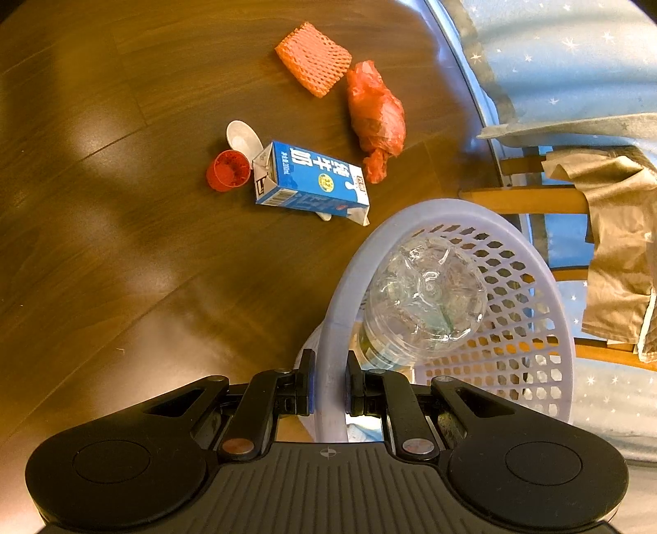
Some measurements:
[request] What's the camera depth reading for the carton?
[A] 43.5 centimeters [B] 26.0 centimeters [C] 15.6 centimeters
[reply] [B]
[request] narrower than 10 centimeters, the carton?
[A] No [B] Yes
[reply] [B]
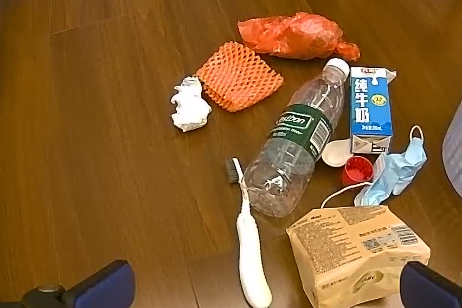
[request] What's the camera depth reading for the white toothbrush?
[A] 17.1 centimeters [B] 26.6 centimeters [C] 11.0 centimeters [D] 41.2 centimeters
[reply] [D]
